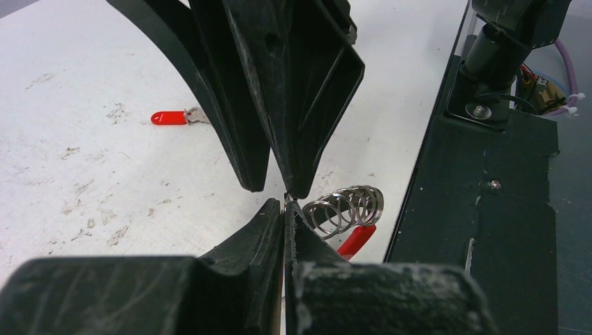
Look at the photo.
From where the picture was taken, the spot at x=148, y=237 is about 276 millimetres away.
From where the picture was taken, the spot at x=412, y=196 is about 303 millimetres away.
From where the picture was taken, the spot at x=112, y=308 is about 30 millimetres away.
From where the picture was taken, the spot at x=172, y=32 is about 134 millimetres away.
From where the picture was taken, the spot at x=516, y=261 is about 263 millimetres away.
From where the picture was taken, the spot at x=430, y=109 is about 377 millimetres away.
